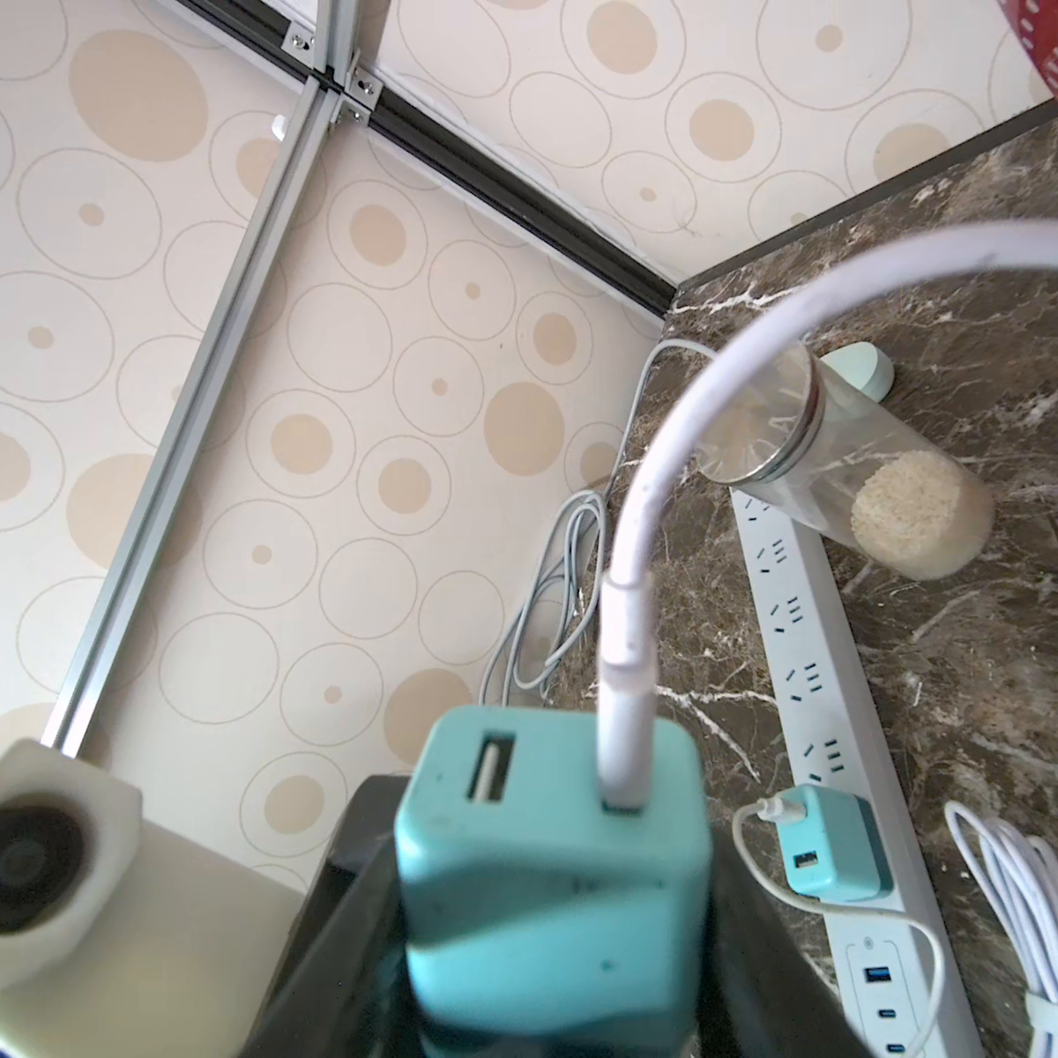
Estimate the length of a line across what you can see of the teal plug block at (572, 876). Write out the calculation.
Actual span ≈ 3.8 cm
Endpoints: (397, 860), (707, 890)
Span in pixels = √((707 − 397)² + (890 − 860)²) = 311 px
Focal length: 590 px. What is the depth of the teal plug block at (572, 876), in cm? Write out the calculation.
Depth = focal length × actual span / span in pixels = 590 × 3.8 / 311 = 7.2 cm
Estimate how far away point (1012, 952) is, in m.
0.25
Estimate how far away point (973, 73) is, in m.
0.40
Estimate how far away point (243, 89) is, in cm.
57.2
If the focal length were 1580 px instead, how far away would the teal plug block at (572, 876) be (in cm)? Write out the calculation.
Depth = focal length × actual span / span in pixels = 1580 × 3.8 / 311 = 19.3 cm
